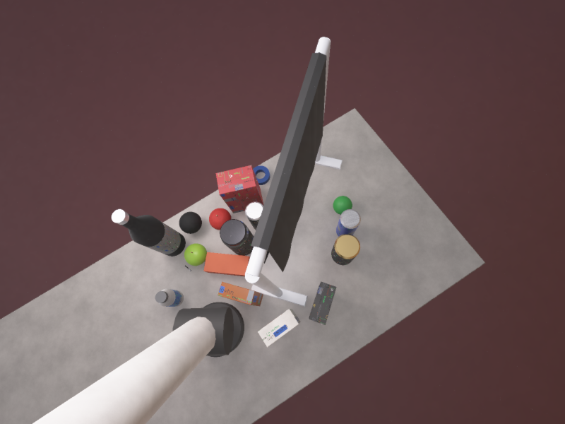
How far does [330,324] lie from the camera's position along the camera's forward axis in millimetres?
876

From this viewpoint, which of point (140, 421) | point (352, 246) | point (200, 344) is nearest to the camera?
point (140, 421)

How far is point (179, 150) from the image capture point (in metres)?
2.010

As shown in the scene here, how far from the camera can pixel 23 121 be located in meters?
2.168

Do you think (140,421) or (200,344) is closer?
(140,421)

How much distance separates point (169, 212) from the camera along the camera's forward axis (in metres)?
1.889

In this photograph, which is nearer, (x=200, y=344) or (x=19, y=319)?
(x=200, y=344)

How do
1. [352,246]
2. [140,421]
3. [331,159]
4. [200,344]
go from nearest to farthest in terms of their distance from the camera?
[140,421] → [200,344] → [352,246] → [331,159]

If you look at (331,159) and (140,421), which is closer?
(140,421)

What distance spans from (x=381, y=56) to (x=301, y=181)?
1.889 meters

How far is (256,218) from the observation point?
33.19 inches

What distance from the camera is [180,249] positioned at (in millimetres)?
951

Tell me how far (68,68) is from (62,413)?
2.663 meters

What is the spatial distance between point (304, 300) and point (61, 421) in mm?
651

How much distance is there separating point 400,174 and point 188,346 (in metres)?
0.772

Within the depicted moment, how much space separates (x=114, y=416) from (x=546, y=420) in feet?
6.290

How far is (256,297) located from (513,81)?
2171 mm

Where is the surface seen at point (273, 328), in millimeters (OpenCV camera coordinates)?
(-20, 265, 726)

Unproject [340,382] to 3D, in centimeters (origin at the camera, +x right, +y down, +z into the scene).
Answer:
(28.2, 83.5, 155.5)

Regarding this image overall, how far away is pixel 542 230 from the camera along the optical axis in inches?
67.04

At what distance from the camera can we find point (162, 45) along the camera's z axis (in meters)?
2.279

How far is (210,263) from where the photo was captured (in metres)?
0.910

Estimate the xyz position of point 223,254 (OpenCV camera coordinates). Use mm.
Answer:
(-170, 121, 916)
